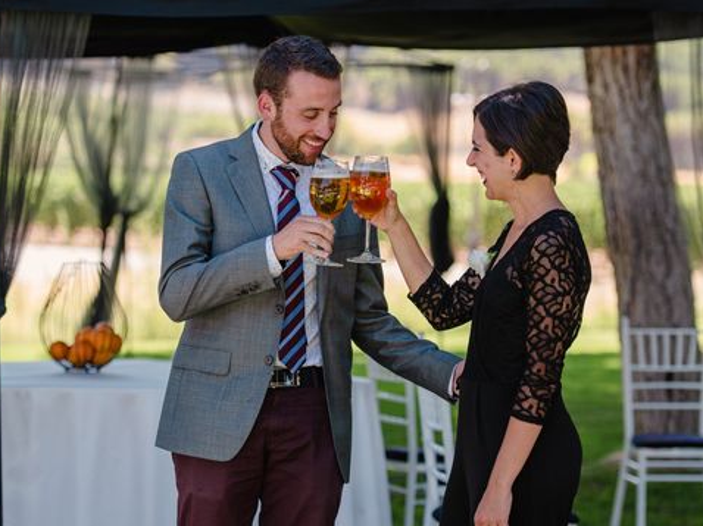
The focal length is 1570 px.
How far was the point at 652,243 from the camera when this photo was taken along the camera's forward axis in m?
8.67

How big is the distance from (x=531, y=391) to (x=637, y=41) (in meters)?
3.16

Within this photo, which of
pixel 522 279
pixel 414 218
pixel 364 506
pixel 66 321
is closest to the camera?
pixel 522 279

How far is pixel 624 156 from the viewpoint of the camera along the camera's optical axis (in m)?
8.71

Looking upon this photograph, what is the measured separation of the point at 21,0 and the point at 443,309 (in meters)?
1.68

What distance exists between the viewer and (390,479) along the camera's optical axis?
860 cm

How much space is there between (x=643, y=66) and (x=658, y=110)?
28 centimetres

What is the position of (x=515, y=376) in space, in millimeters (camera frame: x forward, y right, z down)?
(3279, 343, 239)

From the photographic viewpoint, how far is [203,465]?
3.47 metres

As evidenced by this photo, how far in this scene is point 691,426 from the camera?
8.46 m

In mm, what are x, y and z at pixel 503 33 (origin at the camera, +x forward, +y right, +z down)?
(5994, 580, -877)

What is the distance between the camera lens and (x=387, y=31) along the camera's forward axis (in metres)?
6.17

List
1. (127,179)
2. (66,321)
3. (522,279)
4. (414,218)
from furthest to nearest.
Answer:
(414,218) > (127,179) > (66,321) > (522,279)

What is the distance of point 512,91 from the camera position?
328 cm

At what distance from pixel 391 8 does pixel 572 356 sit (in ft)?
35.5

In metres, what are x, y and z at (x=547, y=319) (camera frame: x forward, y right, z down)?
(3.18, 0.40, 0.12)

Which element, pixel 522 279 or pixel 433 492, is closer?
pixel 522 279

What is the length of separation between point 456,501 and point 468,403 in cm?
22

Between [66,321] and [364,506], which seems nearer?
[364,506]

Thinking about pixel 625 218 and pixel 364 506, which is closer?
pixel 364 506

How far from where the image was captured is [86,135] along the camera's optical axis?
9492 mm

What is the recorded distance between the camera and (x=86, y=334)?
19.0ft

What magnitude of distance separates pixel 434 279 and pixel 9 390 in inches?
85.1
